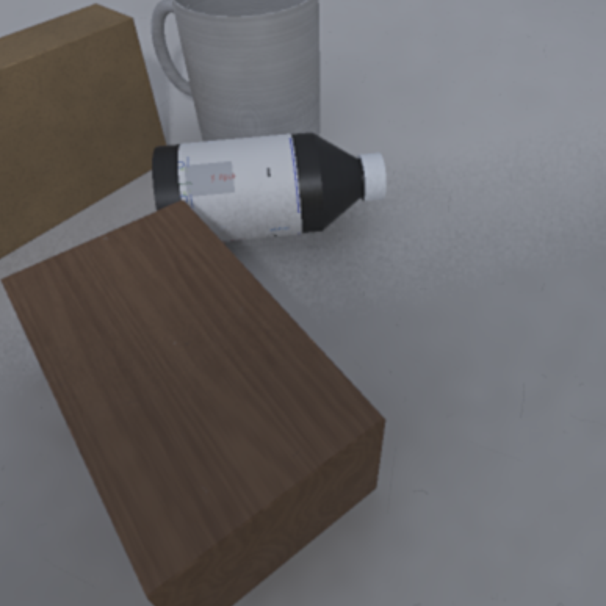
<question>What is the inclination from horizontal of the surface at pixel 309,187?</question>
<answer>57°.</answer>
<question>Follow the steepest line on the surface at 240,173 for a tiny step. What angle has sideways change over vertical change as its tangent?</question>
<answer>56°.</answer>
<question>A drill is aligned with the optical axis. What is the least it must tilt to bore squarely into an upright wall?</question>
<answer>50°.</answer>
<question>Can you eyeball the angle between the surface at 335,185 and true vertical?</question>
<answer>25°.</answer>
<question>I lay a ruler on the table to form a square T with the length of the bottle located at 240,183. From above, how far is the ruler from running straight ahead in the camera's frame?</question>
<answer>7°.</answer>
